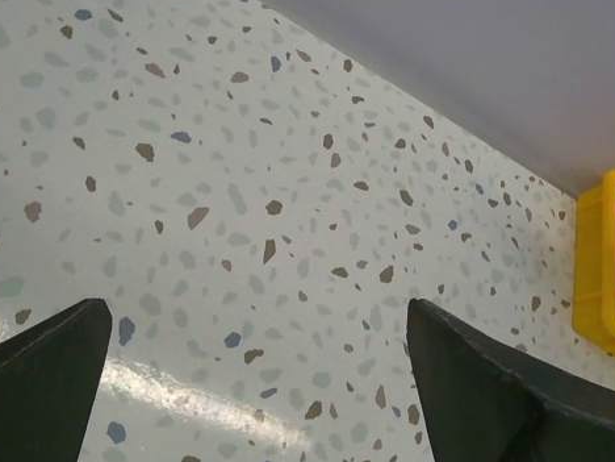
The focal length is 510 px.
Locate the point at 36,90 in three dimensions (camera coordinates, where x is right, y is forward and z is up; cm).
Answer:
(-22.8, 41.6, 11.8)

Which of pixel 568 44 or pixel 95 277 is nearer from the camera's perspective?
pixel 95 277

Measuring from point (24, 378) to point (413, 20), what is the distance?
0.606 meters

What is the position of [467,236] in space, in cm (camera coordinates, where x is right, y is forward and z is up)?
(19.1, 62.3, -0.6)

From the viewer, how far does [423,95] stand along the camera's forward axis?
0.673 m

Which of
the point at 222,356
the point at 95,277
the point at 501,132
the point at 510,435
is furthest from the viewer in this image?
the point at 501,132

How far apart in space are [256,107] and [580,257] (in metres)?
0.485

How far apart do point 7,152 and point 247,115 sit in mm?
225

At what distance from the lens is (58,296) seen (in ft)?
1.228

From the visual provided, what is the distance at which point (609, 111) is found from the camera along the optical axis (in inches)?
26.00

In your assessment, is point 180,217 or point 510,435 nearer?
point 510,435

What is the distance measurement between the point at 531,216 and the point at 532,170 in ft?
0.275

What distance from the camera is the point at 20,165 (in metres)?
0.391

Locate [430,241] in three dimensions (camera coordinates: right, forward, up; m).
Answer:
(0.139, 0.589, -0.012)

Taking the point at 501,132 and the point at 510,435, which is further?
the point at 501,132

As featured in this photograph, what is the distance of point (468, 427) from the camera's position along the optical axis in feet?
0.339

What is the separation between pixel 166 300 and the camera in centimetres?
41.4

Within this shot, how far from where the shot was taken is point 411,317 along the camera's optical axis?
0.146 meters

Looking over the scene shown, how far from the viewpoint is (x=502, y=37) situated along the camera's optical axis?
0.600 meters

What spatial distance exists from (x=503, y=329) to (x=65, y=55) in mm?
541

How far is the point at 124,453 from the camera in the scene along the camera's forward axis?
0.363 metres

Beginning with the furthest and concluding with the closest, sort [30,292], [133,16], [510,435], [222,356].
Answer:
[133,16] > [222,356] > [30,292] > [510,435]

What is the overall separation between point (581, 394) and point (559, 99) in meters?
0.668
